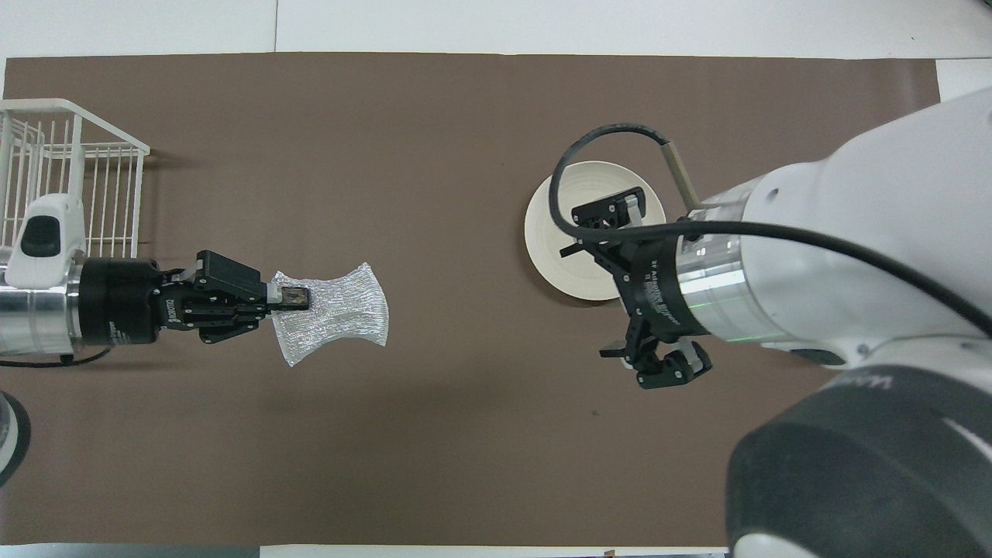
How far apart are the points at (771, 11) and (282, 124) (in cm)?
84.0
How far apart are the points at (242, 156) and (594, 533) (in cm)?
81.4
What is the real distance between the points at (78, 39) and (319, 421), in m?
0.770
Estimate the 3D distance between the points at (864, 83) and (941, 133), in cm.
88.7
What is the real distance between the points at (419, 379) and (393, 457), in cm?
12.4
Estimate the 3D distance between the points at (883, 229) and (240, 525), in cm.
90.3
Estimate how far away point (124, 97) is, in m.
0.886
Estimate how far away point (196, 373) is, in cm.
84.1
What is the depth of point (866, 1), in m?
0.915
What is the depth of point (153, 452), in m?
0.823
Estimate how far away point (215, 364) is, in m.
0.841
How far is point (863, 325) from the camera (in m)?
0.196
